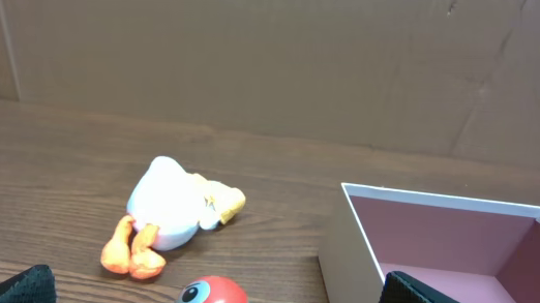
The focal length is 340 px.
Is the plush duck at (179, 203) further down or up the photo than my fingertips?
Up
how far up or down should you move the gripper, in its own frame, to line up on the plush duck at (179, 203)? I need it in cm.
Down: 10.1 cm
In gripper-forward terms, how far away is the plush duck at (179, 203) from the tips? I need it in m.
0.199 m
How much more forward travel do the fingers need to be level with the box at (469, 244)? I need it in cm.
17.6 cm
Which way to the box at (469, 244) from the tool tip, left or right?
Right
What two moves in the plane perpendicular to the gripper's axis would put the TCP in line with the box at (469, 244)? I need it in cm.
Right: 23.2 cm, down: 13.2 cm
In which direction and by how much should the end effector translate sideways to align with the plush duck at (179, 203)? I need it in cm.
Left: 3.9 cm
